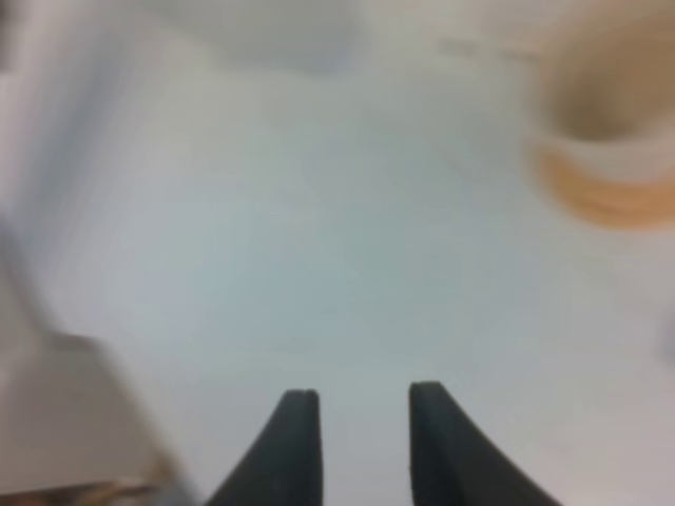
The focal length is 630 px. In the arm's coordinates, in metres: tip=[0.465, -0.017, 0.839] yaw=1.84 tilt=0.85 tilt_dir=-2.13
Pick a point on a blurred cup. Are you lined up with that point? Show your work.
Blurred cup: pixel (617, 125)
Spot straight below the gripper: (586, 402)
Offset right in the picture ≈ 0.017 m
Offset up in the picture ≈ 0.101 m
Picture right, in the arm's axes = (cos(yaw), sin(yaw)) = (cos(1.84), sin(1.84)) = (-0.266, 0.964)
Picture up, in the arm's axes = (-sin(yaw), cos(yaw)) = (-0.964, -0.266)
Move = offset right × picture right + offset up × picture up = 0.017 × (-0.266, 0.964) + 0.101 × (-0.964, -0.266) = (-0.102, -0.010) m
Goal = tip + move = (0.465, -0.017) + (-0.102, -0.010) = (0.363, -0.027) m
Length of the move = √((-0.102)² + (-0.010)²) = 0.102 m
Lined up (within 0.02 m)? 0.102 ≥ 0.02, so no
